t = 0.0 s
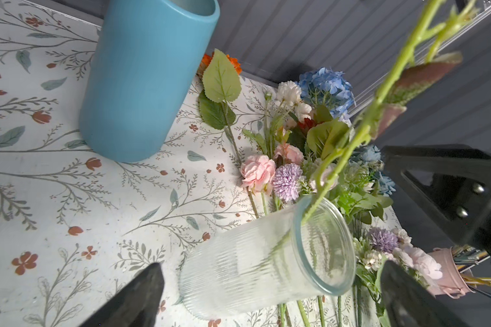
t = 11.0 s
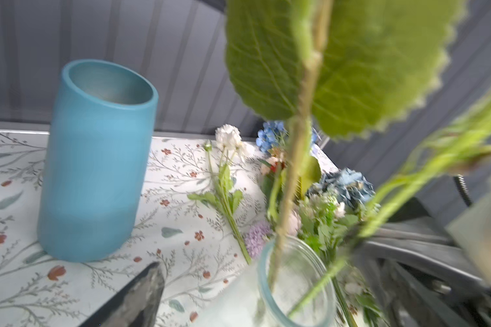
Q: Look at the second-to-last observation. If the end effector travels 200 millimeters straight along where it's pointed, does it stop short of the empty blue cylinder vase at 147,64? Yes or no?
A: no
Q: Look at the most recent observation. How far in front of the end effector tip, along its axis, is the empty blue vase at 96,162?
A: roughly 111 millimeters
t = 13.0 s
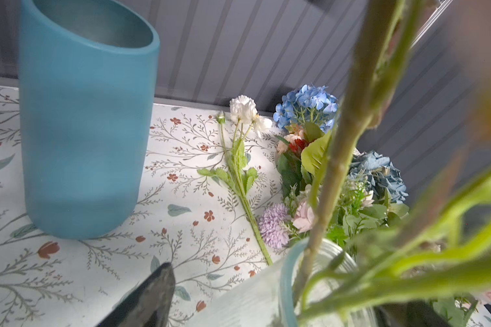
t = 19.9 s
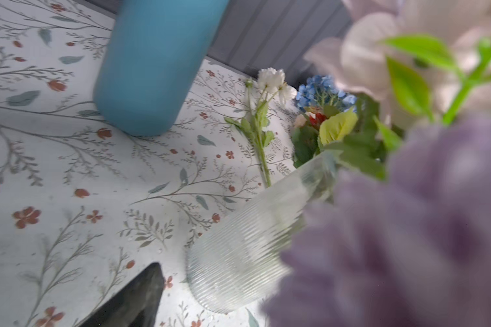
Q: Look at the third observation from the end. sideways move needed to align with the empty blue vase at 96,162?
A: left: 154 millimeters
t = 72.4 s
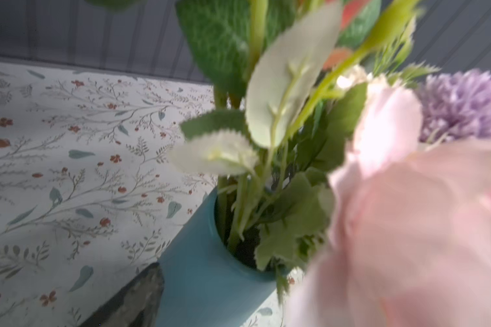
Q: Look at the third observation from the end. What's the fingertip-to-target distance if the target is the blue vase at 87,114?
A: roughly 153 millimeters
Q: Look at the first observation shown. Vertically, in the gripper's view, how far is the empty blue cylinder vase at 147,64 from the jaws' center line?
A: up: 64 millimeters
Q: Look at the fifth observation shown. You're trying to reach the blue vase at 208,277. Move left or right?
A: left
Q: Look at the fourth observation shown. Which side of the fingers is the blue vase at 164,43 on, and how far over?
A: left: 98 millimeters
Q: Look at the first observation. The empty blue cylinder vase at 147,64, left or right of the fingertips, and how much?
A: left: 101 millimeters
